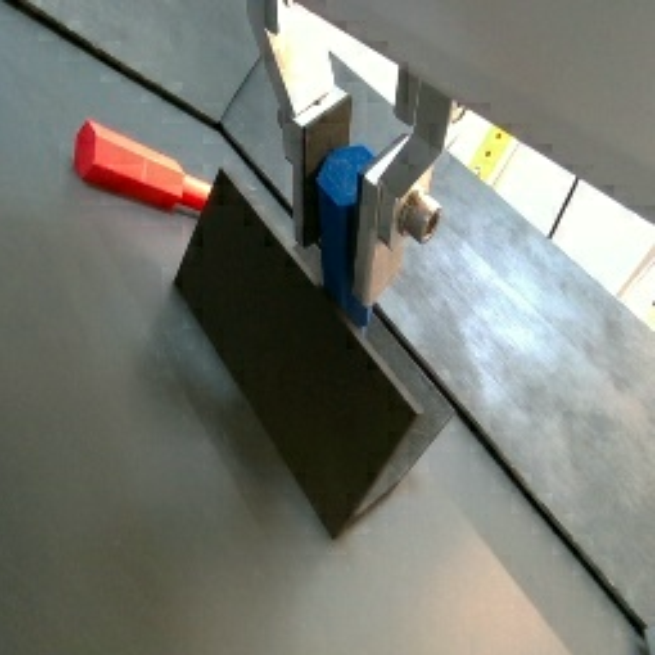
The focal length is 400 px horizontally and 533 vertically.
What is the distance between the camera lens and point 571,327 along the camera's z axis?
389 millimetres

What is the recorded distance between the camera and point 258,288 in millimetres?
169

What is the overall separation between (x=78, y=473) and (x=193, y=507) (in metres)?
0.03

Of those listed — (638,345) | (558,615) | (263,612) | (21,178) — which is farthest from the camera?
(638,345)

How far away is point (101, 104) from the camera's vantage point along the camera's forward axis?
0.30 m

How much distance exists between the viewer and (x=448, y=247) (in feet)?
1.40

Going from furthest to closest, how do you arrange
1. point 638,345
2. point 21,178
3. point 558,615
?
point 638,345 > point 558,615 > point 21,178

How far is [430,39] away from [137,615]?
0.353 feet

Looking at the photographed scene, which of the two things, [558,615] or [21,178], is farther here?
[558,615]

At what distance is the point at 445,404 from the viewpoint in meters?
0.21

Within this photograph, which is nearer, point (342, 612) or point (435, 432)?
point (342, 612)

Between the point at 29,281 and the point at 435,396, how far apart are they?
18.0 centimetres

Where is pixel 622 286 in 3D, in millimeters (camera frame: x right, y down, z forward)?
(327, -34, 448)

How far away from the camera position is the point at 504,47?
0.207ft

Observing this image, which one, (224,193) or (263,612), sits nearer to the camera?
(263,612)

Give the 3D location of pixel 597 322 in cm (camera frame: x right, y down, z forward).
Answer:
(26.1, -0.4, 39.1)

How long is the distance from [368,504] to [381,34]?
131mm

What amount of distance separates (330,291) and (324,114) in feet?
0.16

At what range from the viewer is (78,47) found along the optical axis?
358mm

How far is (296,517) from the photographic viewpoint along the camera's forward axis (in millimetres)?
143

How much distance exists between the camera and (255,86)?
0.54m

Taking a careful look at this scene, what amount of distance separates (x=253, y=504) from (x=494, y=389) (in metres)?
0.28

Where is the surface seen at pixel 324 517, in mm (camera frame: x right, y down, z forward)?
(-1, 53, 150)
